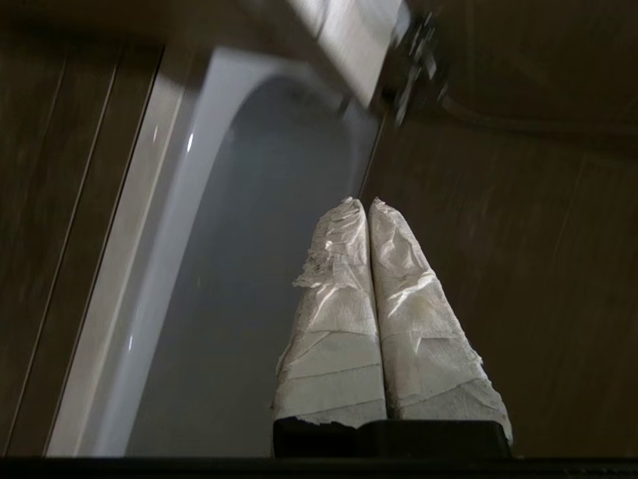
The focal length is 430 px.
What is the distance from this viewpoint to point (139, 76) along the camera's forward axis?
0.51 metres

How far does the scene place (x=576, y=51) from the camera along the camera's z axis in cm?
59.1

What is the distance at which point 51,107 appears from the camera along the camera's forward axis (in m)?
0.55

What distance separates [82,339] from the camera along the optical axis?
19.90 inches

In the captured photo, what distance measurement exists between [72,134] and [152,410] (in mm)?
389

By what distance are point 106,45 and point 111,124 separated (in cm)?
9.9

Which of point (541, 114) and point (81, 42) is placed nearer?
point (81, 42)

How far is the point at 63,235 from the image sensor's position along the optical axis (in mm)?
528

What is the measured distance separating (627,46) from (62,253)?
77.3 cm

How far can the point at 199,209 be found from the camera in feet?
1.96

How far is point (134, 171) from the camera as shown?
50.9 cm

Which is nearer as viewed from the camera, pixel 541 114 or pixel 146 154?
pixel 146 154

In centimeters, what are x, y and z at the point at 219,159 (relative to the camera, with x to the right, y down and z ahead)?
(-14.2, -11.3, 60.9)

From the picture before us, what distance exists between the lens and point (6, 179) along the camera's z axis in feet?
1.85

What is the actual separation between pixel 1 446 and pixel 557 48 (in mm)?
906

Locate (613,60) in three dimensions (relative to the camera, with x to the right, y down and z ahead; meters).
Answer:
(0.413, -0.251, 0.584)

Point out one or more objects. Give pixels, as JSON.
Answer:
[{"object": "white curved fixture", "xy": [167, 232]}]
